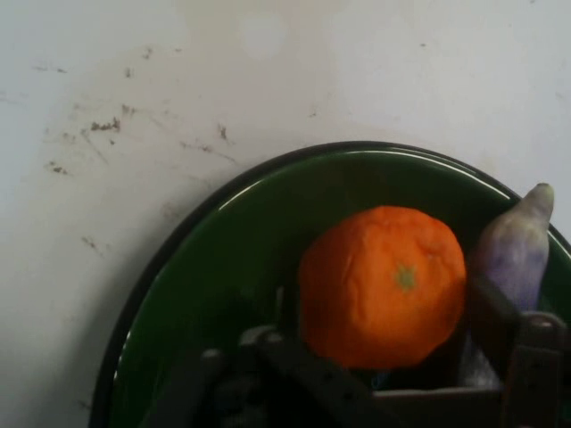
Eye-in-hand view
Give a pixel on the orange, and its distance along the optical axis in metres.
(384, 267), 0.193 m
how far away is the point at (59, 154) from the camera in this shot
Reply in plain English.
The distance between the lens and the point at (59, 154) is 0.215 m.
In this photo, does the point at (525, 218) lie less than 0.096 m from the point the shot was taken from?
Nope
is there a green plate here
Yep
